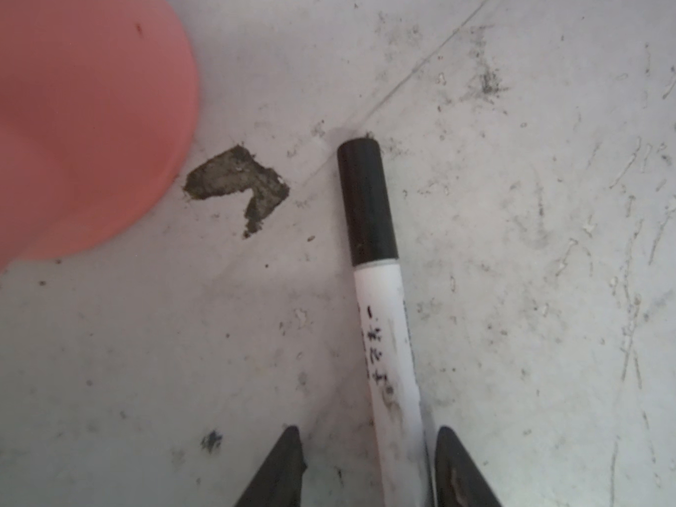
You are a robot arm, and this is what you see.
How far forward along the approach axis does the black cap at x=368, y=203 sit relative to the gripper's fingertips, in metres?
approximately 0.032 metres
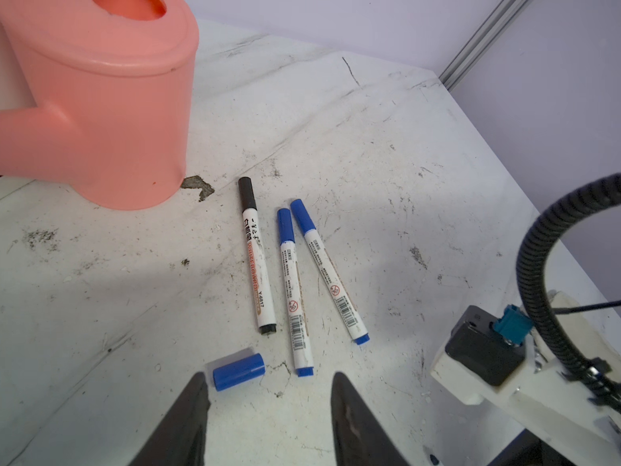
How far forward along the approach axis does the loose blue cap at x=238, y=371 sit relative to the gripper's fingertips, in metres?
approximately 0.064 metres
